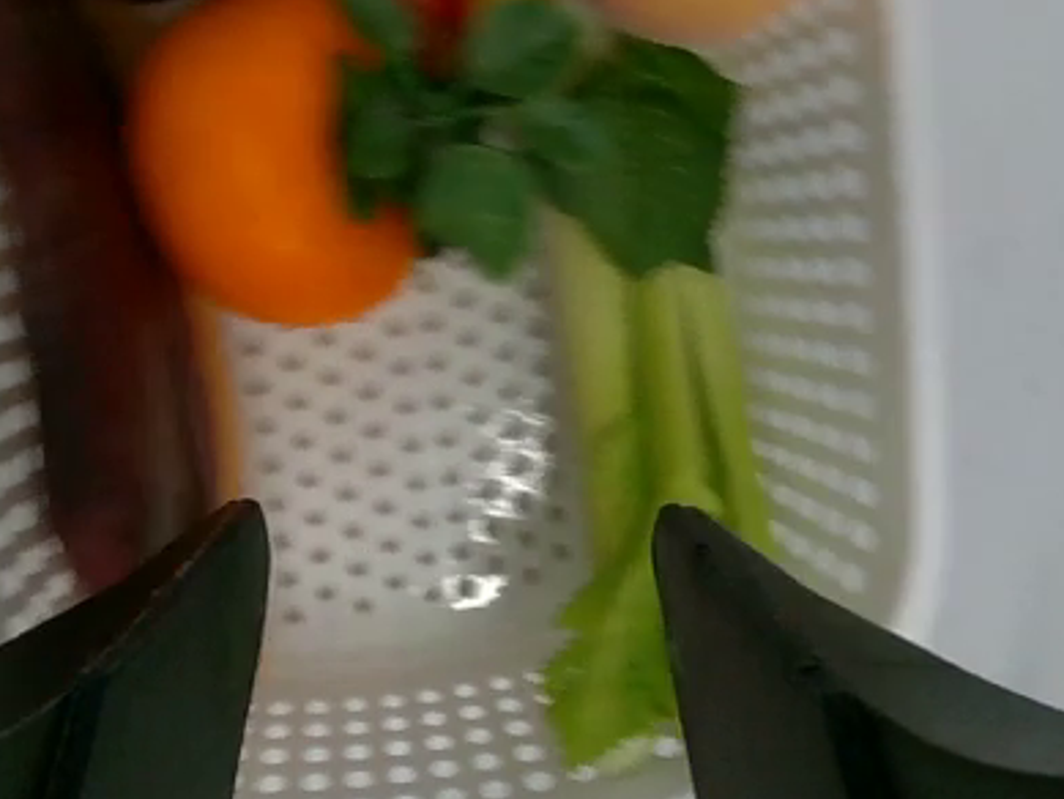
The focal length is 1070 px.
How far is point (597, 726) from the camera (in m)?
0.265
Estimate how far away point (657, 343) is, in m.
0.296
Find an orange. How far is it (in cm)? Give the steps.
Pixel: (233, 121)
Edge pixels: (139, 196), (337, 141)
Span in pixels = √((337 − 139)² + (196 − 141)²) = 205 px
True span ≈ 4.7 cm
Distance from the camera = focal length × true span / span in pixels = 1070 × 4.7 / 205 = 24.5 cm
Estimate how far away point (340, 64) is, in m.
0.237
